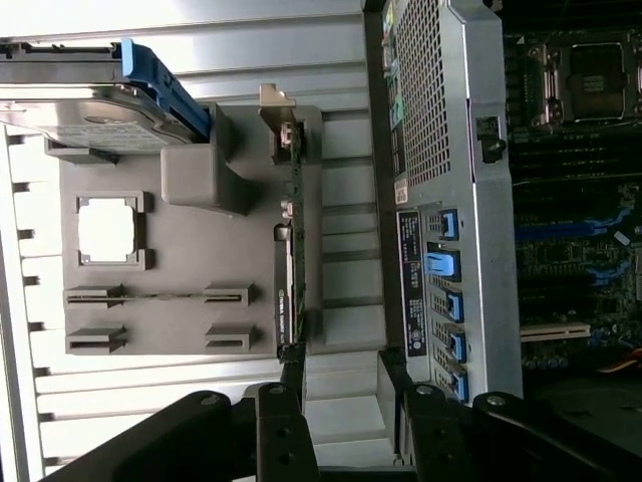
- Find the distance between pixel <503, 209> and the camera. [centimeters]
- 16.9 centimeters, roughly.
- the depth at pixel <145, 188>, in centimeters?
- That's 32.8 centimeters.
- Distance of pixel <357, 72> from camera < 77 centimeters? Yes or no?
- Yes
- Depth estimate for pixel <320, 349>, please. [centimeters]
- Depth: 34.0 centimeters.
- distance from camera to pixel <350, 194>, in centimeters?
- It's 33.5 centimeters away.
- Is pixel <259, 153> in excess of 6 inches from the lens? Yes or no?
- Yes
